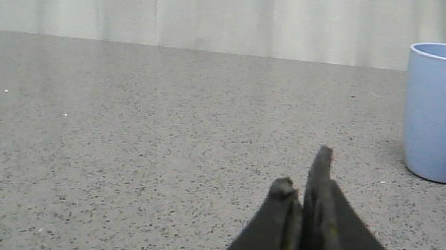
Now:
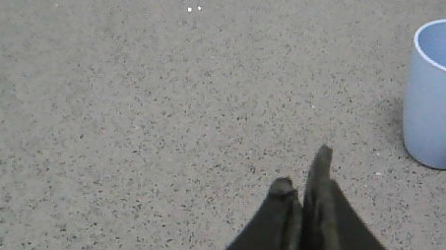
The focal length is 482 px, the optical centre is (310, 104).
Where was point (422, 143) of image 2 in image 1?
[424, 150]
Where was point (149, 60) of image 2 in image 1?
[158, 105]
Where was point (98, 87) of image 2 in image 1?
[108, 117]
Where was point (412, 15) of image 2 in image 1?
[402, 96]
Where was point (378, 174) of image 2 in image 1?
[382, 183]
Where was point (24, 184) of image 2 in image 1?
[24, 168]
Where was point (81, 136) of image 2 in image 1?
[87, 143]
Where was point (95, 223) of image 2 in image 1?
[95, 197]
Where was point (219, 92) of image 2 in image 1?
[224, 126]
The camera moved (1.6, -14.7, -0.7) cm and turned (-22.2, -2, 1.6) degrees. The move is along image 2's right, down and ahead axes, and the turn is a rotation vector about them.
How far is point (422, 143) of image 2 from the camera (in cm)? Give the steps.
In image 1: (424, 150)
Lens distortion: small
Without the rotation = (424, 150) rotated by (22.2, 2, -1.6) degrees = (446, -45)
Shift in y = -45 − 143 = -188 px
Pixels from centre = -45 − 104 = -149 px
Depth = (focal length × move down − pixels from centre × move ahead) ÷ shift = (482 × (-14.7) − (-149) × (-0.7)) ÷ (-188) = (-7085.4 − 104.3) ÷ (-188) = -7189.7 ÷ (-188) = 38.2 cm
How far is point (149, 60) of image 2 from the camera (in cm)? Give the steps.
In image 1: (158, 105)
Lens distortion: small
Without the rotation = (158, 105) rotated by (22.2, 2, -1.6) degrees = (163, -86)
Shift in y = -86 − 60 = -146 px
Pixels from centre = -86 − 104 = -190 px
Depth = (focal length × move down − pixels from centre × move ahead) ÷ shift = (482 × (-14.7) − (-190) × (-0.7)) ÷ (-146) = (-7085.4 − 133) ÷ (-146) = -7218.4 ÷ (-146) = 49.4 cm
